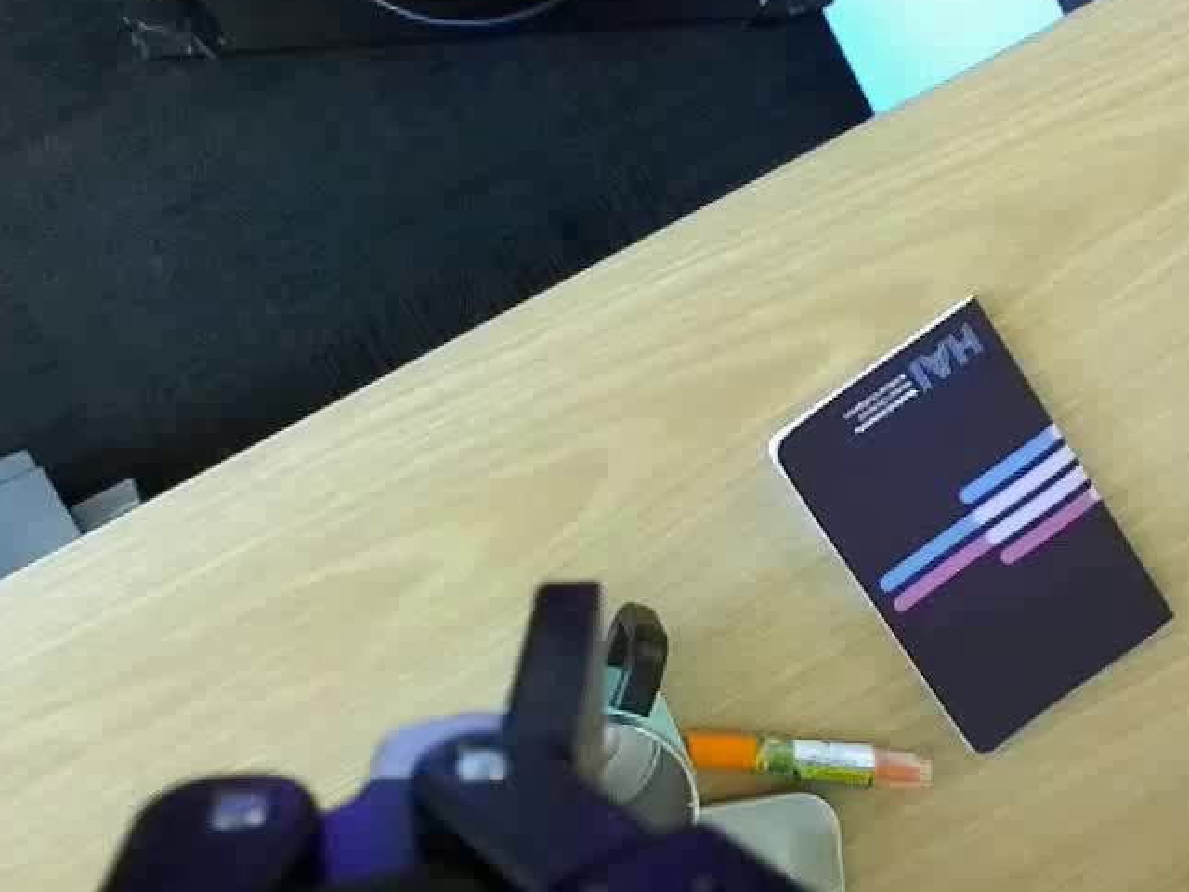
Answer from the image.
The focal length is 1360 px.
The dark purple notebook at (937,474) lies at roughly 701 mm from the camera.
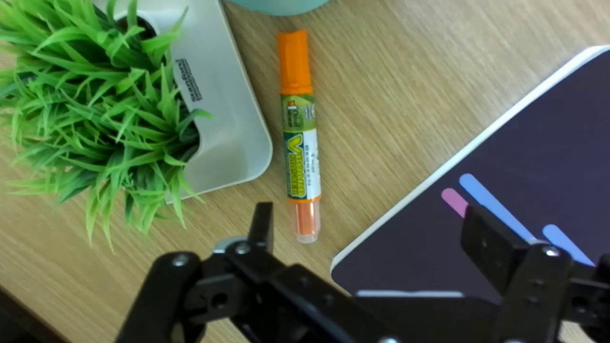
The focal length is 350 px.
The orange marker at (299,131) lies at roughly 200 mm from the camera.
